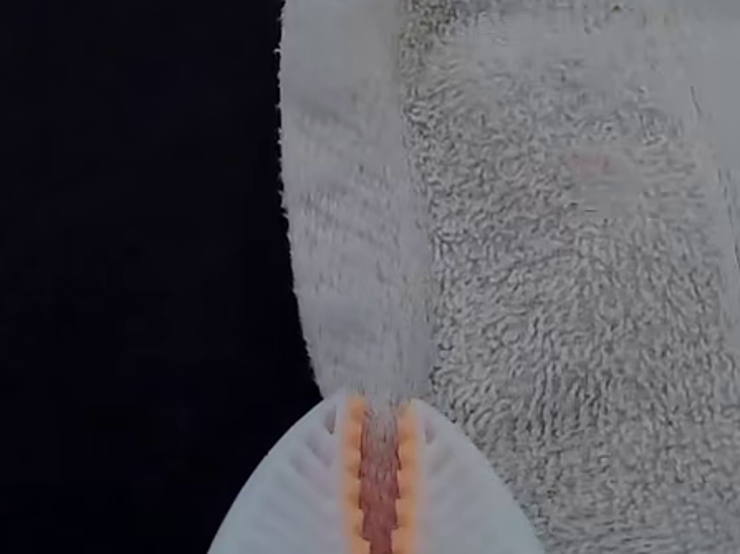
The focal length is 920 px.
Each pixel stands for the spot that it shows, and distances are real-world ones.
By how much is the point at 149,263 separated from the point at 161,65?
38mm

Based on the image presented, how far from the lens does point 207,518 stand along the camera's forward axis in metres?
0.120

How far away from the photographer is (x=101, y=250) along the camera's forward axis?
13.6 centimetres

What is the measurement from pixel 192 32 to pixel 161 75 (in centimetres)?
1.0

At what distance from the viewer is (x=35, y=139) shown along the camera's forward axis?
14.4 centimetres

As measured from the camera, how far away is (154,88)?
0.148m

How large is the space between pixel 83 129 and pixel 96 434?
2.05 inches

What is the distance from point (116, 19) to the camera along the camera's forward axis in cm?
15.5

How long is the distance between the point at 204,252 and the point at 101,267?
16mm

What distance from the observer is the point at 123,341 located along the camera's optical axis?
0.130m

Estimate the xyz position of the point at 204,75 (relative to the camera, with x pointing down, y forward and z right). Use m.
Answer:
(-0.034, 0.149, -0.028)

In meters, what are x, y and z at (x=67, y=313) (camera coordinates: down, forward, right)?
(0.006, 0.131, -0.046)

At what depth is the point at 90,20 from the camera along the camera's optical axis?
0.155 metres

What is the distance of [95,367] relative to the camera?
12.8cm

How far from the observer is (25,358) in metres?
0.128

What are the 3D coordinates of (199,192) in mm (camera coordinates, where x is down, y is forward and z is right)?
(-13, 140, -27)
